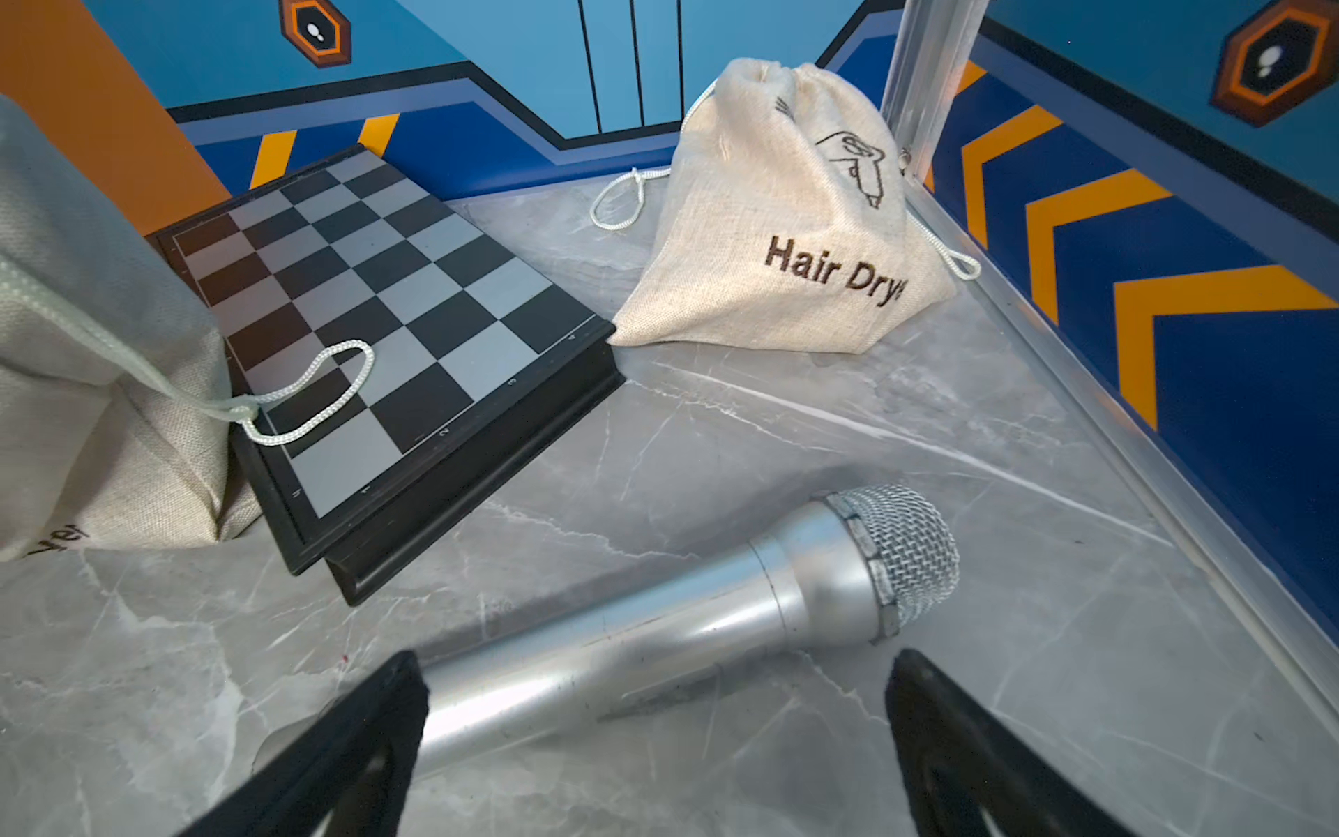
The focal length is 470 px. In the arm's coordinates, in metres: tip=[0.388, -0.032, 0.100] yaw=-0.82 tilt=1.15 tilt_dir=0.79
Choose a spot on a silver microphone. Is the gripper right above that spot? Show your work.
Silver microphone: at (653, 637)
Where the gripper would land: (678, 737)
Offset right in the picture ~ -0.006 m
Offset up in the picture ~ 0.021 m
Picture right, in the arm's axes = (cos(yaw), sin(yaw)) = (cos(-0.82), sin(-0.82)) = (0.682, -0.731)
Picture up, in the arm's axes = (-sin(yaw), cos(yaw)) = (0.731, 0.682)
Move = offset right * picture right + offset up * picture up = -0.006 * (0.682, -0.731) + 0.021 * (0.731, 0.682) = (0.011, 0.019) m
Goal = tip + move = (0.388, -0.032) + (0.011, 0.019) = (0.399, -0.013) m
Distance to move = sqrt(0.011**2 + 0.019**2) = 0.022 m
Lined up (within 0.02 m)? 0.022 >= 0.02, so no
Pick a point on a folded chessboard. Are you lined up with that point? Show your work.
Folded chessboard: at (391, 289)
Where the gripper would land: (678, 737)
Offset right in the picture ~ -0.157 m
Offset up in the picture ~ 0.193 m
Picture right, in the arm's axes = (cos(yaw), sin(yaw)) = (cos(-0.82), sin(-0.82)) = (0.682, -0.731)
Picture up, in the arm's axes = (-sin(yaw), cos(yaw)) = (0.731, 0.682)
Move = offset right * picture right + offset up * picture up = -0.157 * (0.682, -0.731) + 0.193 * (0.731, 0.682) = (0.034, 0.246) m
Goal = tip + move = (0.388, -0.032) + (0.034, 0.246) = (0.422, 0.214) m
Distance to move = sqrt(0.034**2 + 0.246**2) = 0.248 m
Lined up (within 0.02 m)? 0.248 >= 0.02, so no
